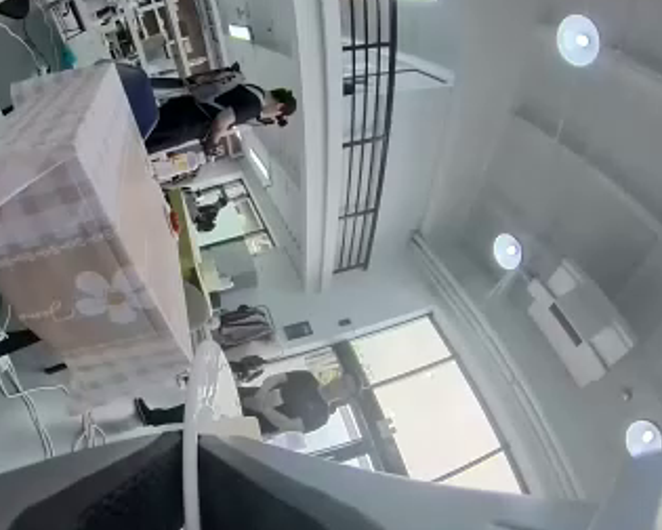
Estimate the distance between the camera and the spot at pixel (x=360, y=171).
A. 8.5 m B. 2.8 m C. 14.9 m D. 4.9 m

D. 4.9 m

Less than 2.8 m from the camera: is that where the spot at pixel (x=375, y=188) is?
A. Yes B. No

B. No

Taking the spot at pixel (x=242, y=480) as the reference, how far behind it is the spot at pixel (x=139, y=284) in depth?
A. 0.4 m B. 0.2 m C. 0.1 m D. 0.8 m

A. 0.4 m

What distance is there between the spot at pixel (x=242, y=480) and the spot at pixel (x=375, y=188)?
A. 5.3 m B. 10.9 m

A. 5.3 m

Length of the straight line joining the spot at pixel (x=457, y=272) and the spot at pixel (x=26, y=251)?
A. 13.2 m B. 1.4 m C. 6.3 m D. 3.0 m

C. 6.3 m

quick q: the spot at pixel (x=26, y=251) under 0.28 m from the cam?
A. No B. Yes

A. No

